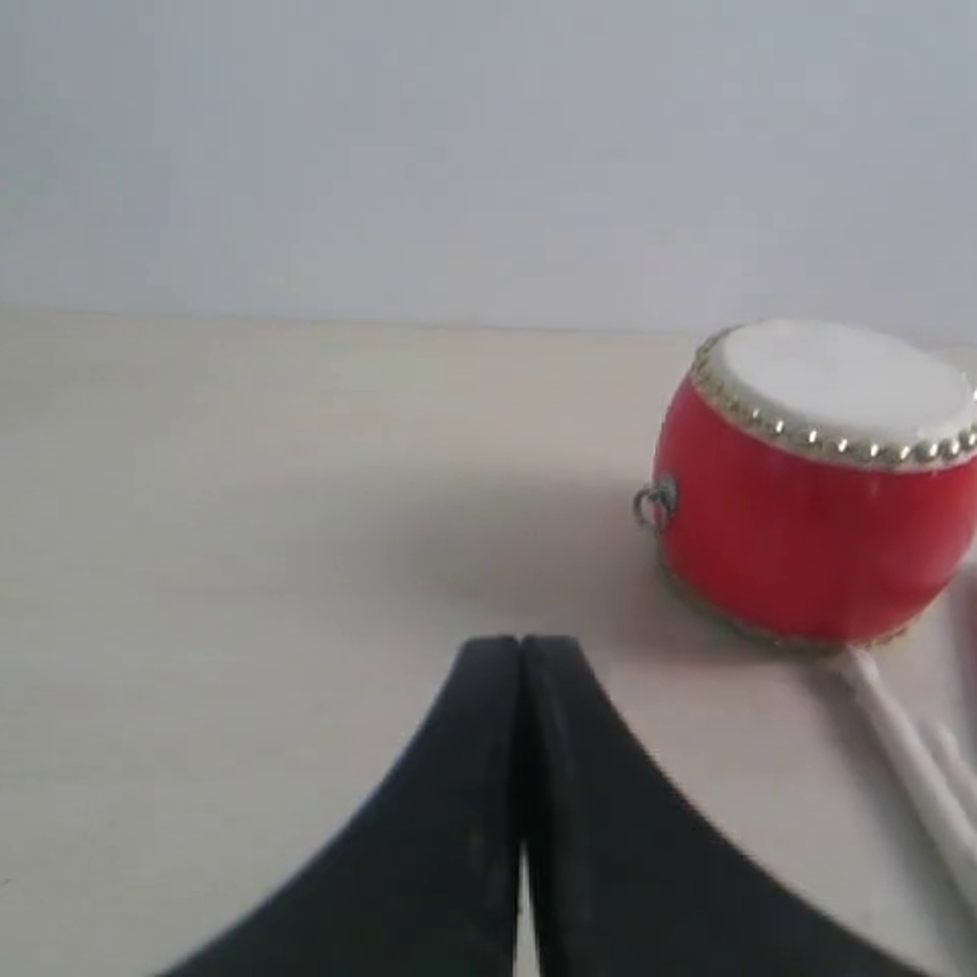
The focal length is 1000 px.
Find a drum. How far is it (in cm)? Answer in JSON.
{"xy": [819, 485], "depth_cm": 38.3}
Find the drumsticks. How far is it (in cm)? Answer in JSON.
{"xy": [949, 817], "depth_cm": 35.9}
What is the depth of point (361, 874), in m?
0.070
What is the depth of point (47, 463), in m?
0.505
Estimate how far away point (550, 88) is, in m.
0.610
